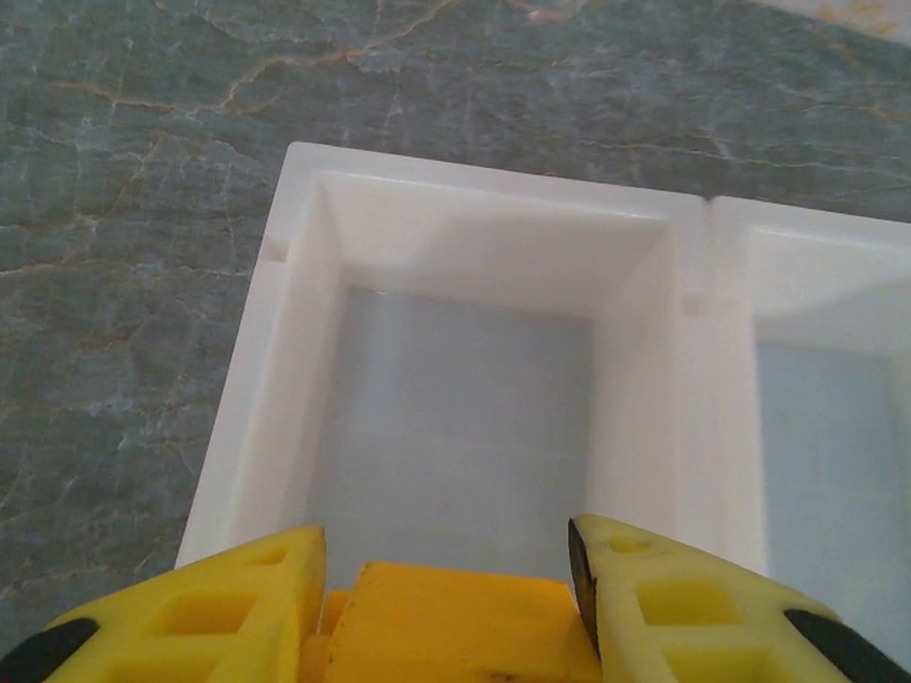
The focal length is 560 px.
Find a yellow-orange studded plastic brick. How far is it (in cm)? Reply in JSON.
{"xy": [456, 626], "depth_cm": 6.8}
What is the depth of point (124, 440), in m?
0.206
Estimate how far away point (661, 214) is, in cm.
15.6
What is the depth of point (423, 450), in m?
0.208
